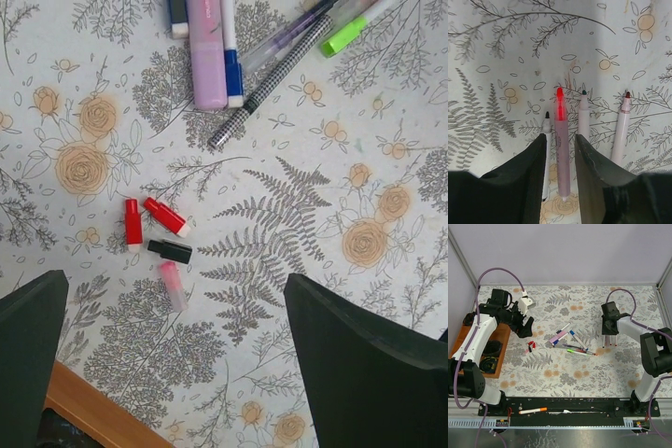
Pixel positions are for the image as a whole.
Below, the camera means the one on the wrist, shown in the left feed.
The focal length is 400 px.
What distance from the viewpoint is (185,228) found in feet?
1.002

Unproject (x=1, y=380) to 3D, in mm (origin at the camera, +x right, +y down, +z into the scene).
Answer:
(-53, 37, 89)

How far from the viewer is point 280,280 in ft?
1.109

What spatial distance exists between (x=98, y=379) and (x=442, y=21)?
15.72 inches

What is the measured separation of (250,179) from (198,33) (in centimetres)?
11.3

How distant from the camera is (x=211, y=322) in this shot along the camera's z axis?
0.331 meters

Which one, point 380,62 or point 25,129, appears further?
point 380,62

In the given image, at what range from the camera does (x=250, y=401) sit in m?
0.347

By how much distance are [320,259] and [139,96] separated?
0.195 m

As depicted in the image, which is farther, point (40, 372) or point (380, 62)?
point (380, 62)

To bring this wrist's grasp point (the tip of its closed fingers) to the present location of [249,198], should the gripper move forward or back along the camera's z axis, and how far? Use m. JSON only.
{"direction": "forward", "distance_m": 0.176}

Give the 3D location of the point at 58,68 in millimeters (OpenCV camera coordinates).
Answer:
(-122, -114, 283)

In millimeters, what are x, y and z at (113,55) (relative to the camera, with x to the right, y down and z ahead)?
(-81, -124, 290)

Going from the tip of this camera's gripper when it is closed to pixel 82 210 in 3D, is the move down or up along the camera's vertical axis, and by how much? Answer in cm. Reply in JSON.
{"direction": "up", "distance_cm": 3.1}

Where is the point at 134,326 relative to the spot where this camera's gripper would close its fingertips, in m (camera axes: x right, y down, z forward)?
(-0.055, 0.063, 0.170)

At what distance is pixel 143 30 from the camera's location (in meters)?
0.292

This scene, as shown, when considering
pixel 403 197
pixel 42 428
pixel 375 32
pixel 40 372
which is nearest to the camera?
pixel 40 372

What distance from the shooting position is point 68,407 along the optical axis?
0.271m

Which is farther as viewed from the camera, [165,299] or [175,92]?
[165,299]

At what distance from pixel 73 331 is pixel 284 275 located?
0.178m

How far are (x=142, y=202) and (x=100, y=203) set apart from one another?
0.032 meters

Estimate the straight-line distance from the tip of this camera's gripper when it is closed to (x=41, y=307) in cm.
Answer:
5.0

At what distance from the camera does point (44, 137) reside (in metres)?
0.287

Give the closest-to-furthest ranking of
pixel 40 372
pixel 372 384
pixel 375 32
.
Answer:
pixel 372 384, pixel 40 372, pixel 375 32

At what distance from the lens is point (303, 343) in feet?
0.428

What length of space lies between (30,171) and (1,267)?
7.7cm

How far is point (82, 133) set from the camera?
292mm
